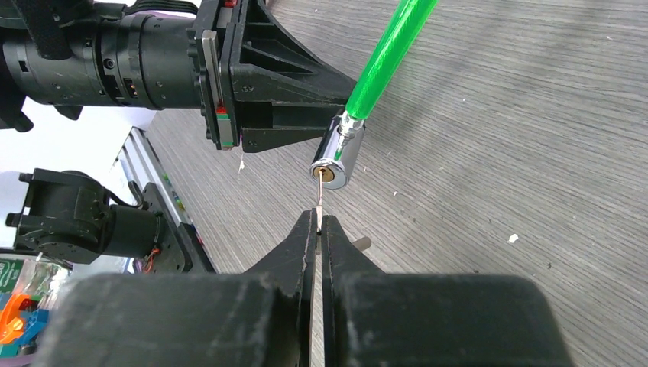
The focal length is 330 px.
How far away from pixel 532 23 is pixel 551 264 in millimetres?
148

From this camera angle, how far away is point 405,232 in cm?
22.2

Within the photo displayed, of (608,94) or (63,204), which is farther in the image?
(63,204)

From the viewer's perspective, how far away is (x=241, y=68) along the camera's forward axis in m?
0.171

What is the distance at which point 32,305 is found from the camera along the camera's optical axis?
69.4 centimetres

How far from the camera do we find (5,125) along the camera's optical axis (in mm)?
195

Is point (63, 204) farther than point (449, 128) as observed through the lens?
Yes

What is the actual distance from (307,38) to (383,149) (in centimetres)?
17.8

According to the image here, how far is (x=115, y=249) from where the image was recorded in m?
0.385

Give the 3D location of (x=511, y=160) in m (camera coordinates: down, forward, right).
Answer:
(-0.014, 0.192, 0.108)

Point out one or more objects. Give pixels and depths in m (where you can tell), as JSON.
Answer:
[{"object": "key", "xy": [319, 199]}, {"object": "keyhole", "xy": [326, 175], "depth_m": 0.169}]

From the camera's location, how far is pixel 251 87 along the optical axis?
18.0cm

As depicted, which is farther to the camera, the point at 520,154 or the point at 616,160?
the point at 520,154

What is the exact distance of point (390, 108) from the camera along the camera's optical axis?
259 millimetres

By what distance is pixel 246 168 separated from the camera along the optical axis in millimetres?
362

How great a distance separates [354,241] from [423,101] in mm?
114

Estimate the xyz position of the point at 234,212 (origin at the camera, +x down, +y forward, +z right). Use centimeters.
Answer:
(3.0, 35.4, -9.8)

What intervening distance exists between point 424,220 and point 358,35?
0.619 ft
